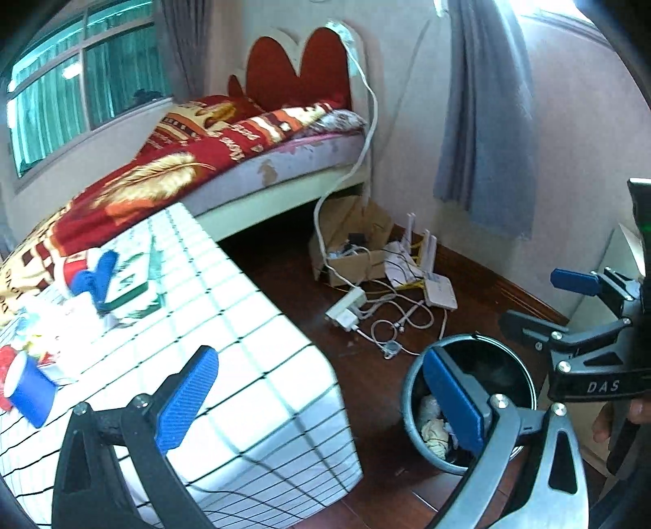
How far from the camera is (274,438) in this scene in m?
0.15

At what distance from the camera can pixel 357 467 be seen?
27.2cm

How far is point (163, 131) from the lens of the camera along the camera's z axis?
114.0 centimetres

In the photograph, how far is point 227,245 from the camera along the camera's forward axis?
1.16 meters

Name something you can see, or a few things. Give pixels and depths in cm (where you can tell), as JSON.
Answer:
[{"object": "white grid cloth", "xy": [252, 326], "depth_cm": 18.6}, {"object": "blue cup", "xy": [29, 387]}, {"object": "cardboard box", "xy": [358, 244]}, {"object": "grey curtain", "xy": [484, 122], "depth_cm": 39.4}, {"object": "bed", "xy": [228, 147], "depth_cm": 56.5}]

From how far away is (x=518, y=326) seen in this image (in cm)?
11.4

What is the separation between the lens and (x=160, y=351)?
17.5 centimetres

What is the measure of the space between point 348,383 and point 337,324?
0.18m

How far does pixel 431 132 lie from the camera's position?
26.18 inches

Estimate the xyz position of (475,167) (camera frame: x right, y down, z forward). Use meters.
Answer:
(0.384, -0.270, 0.481)

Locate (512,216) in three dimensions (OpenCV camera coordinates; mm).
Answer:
(455, -144, 443)

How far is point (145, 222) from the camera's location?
440 mm

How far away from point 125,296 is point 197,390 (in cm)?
17.1

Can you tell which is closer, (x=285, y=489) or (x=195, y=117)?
(x=285, y=489)

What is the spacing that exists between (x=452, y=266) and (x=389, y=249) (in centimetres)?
25.9

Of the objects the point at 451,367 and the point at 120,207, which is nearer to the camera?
the point at 451,367

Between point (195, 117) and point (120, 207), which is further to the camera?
point (195, 117)

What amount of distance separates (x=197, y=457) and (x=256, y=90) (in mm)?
1669
